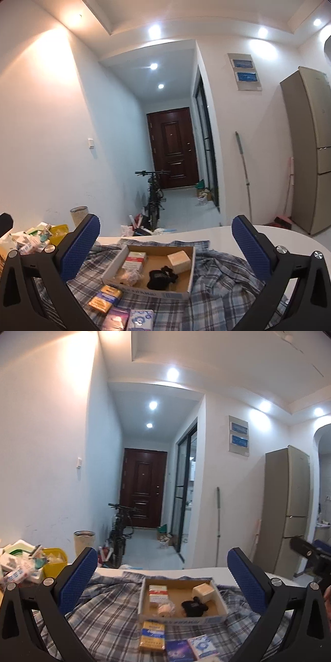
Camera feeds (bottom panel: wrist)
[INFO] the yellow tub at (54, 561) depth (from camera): 0.40 m.
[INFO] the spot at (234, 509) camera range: 1.76 m.
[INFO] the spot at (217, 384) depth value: 1.53 m.
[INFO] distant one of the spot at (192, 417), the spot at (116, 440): The spot at (116, 440).
